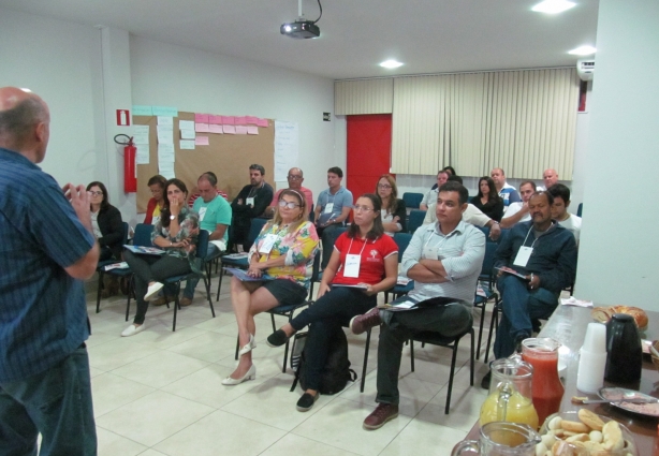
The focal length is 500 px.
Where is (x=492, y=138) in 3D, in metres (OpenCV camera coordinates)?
(2.39, -1.31, 7.38)

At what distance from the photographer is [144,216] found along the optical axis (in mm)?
5539

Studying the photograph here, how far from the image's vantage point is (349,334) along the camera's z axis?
3.92 m

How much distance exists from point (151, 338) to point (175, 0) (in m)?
2.66

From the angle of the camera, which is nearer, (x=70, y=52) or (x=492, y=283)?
(x=492, y=283)

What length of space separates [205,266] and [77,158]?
1.64m

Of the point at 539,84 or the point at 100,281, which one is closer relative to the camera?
the point at 100,281

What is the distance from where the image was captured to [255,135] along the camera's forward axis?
22.6 ft

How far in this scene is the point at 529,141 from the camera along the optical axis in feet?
23.3

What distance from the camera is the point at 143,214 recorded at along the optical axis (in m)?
5.52

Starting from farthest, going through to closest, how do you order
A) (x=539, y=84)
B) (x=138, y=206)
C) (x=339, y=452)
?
(x=539, y=84)
(x=138, y=206)
(x=339, y=452)

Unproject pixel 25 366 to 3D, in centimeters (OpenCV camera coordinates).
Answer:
(-85, 39, 140)

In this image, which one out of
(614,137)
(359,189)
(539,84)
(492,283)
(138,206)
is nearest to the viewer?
(614,137)

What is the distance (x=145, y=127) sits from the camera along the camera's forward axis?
17.8 ft

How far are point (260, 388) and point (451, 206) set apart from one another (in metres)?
1.57

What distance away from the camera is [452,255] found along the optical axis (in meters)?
2.87

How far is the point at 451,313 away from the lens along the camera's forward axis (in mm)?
2580

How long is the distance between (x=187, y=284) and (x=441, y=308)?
291 cm

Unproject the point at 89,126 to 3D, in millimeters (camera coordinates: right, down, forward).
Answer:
(-2371, -1008, 4953)

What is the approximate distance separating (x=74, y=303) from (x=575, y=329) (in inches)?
70.2

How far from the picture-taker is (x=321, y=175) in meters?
8.45

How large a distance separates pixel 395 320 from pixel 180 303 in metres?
2.73

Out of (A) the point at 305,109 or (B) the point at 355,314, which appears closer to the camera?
(B) the point at 355,314
